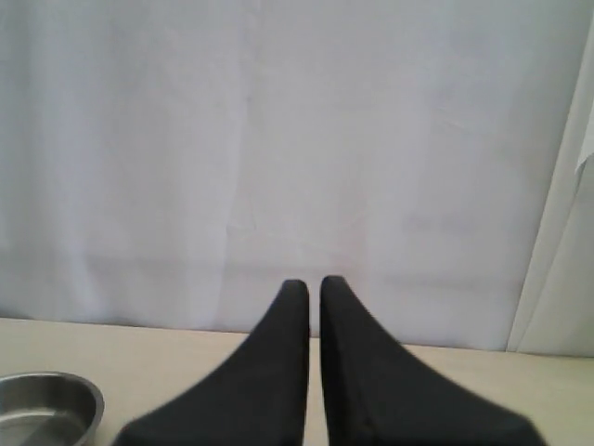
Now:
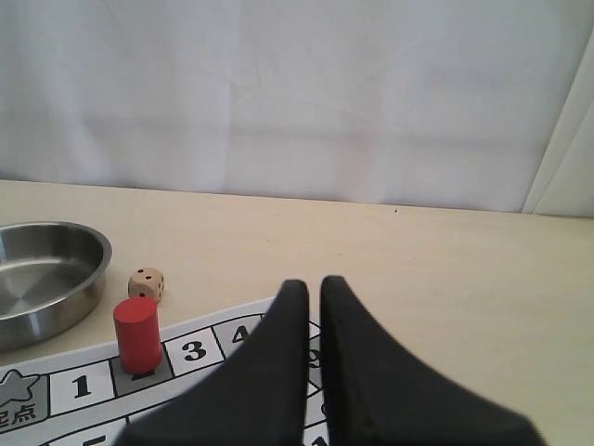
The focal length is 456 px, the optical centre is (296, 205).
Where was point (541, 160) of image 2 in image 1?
[518, 299]
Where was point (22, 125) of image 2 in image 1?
[28, 266]
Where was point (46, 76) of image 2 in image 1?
[57, 222]
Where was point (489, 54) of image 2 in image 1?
[460, 205]
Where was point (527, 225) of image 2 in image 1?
[512, 364]
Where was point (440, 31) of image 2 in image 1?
[414, 186]
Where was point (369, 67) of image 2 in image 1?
[353, 215]
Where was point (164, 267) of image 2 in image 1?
hidden
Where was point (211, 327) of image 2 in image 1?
out of view
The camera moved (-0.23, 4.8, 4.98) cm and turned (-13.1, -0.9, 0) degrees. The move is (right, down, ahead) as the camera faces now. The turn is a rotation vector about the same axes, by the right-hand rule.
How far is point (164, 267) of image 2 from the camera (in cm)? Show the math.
Same point in image 1: hidden, so can't triangulate
Estimated depth ~ 53.9 cm
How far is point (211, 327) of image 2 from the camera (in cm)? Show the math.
Same point in image 1: out of view, so can't triangulate
Estimated depth ~ 44.7 cm
